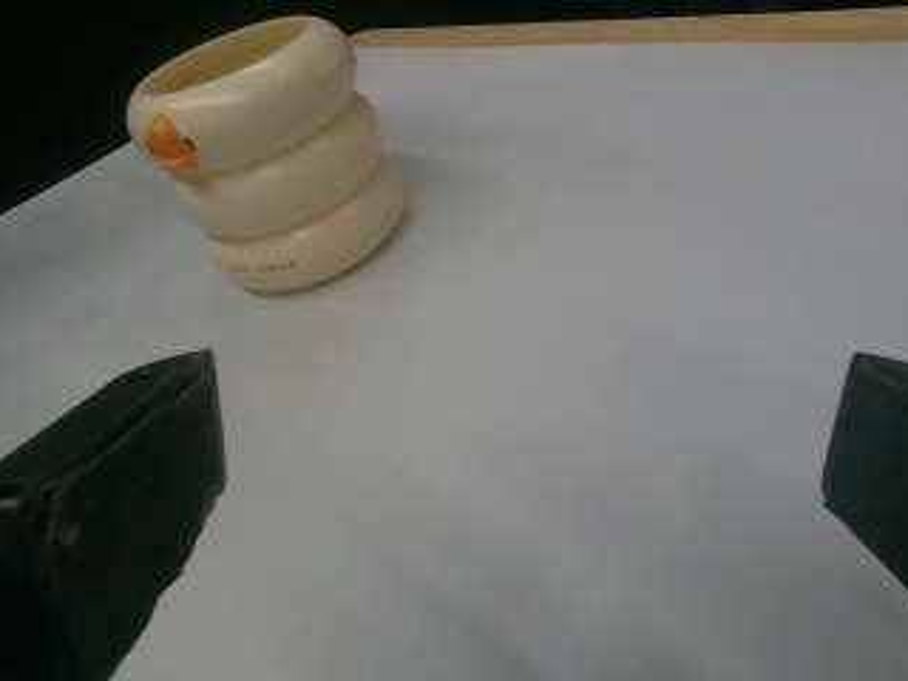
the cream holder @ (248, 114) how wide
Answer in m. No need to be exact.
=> 0.09m
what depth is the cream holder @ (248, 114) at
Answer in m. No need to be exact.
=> 0.24m
